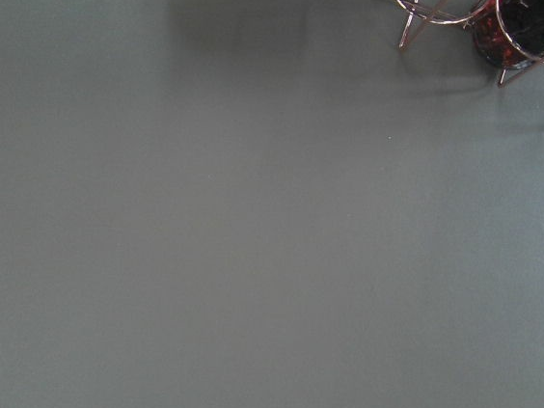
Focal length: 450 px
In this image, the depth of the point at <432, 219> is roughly 38 centimetres.
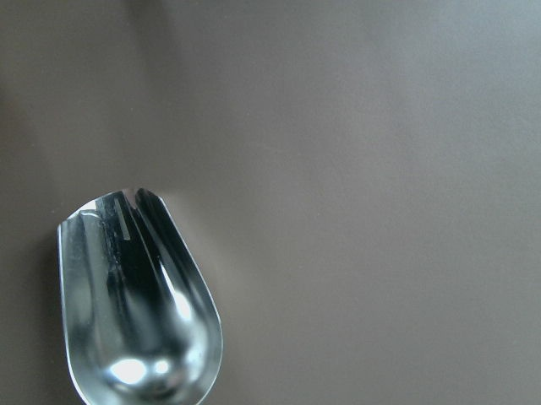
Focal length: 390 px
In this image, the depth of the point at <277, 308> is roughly 28 centimetres.
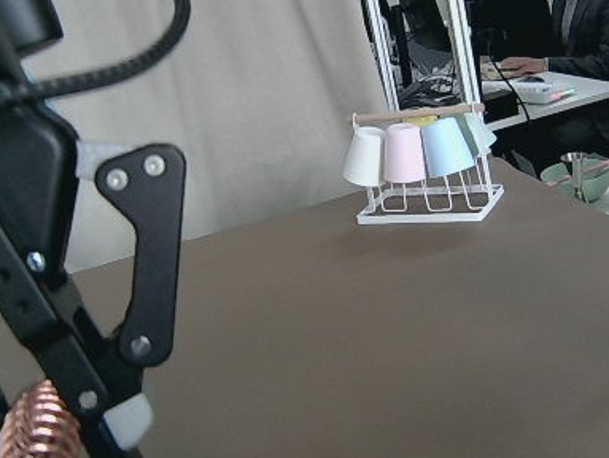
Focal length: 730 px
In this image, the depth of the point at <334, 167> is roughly 205 centimetres.
